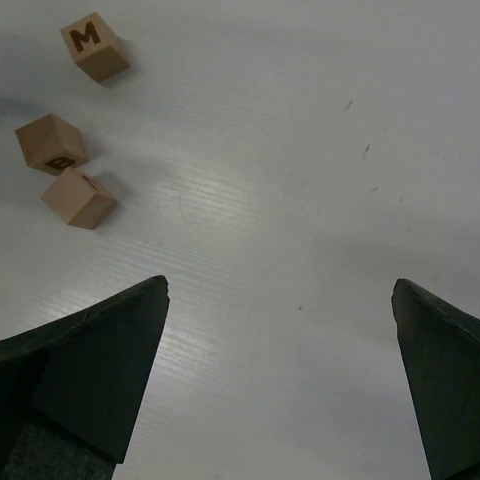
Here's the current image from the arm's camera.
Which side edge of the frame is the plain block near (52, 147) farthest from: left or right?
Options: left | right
right
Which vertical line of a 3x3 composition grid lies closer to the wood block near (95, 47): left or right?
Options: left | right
left
